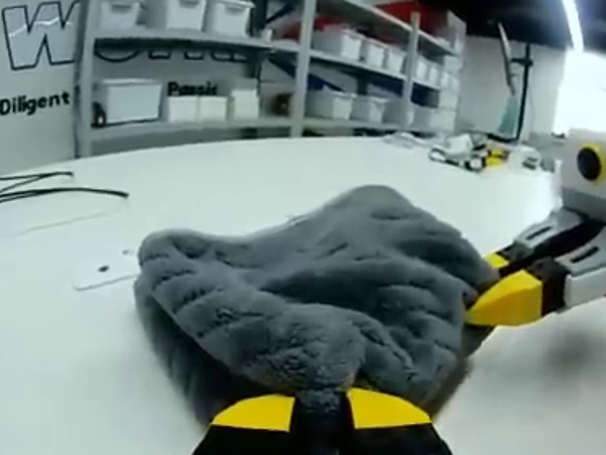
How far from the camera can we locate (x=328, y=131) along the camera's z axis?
329.6cm

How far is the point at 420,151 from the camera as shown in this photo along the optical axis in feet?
3.972

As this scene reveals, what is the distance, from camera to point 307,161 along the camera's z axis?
2.577 ft

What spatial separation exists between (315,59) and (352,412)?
10.540 feet

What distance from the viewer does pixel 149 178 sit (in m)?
0.555

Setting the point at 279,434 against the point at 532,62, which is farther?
the point at 532,62

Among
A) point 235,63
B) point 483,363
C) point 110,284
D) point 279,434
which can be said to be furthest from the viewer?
point 235,63

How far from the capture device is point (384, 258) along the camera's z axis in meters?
0.166

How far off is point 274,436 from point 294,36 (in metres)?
3.095

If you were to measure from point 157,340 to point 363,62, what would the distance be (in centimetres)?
313.2

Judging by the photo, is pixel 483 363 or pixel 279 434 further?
pixel 483 363

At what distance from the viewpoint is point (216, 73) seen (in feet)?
8.172

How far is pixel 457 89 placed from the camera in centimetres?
451.6

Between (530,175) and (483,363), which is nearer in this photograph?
(483,363)

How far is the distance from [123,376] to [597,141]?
345 mm

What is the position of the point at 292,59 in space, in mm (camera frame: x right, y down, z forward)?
(-105, -1488, 2777)

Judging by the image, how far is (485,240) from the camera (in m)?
0.419

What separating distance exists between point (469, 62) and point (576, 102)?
1.950 meters

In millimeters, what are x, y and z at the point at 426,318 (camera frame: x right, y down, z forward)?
(57, 42, 147)

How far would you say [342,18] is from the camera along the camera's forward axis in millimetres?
2994

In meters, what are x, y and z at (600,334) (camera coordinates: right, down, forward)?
(0.283, 0.100, 0.224)

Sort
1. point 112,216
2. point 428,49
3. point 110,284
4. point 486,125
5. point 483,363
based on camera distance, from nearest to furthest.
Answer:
point 483,363 < point 110,284 < point 112,216 < point 428,49 < point 486,125

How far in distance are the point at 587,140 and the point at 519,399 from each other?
18.7 cm
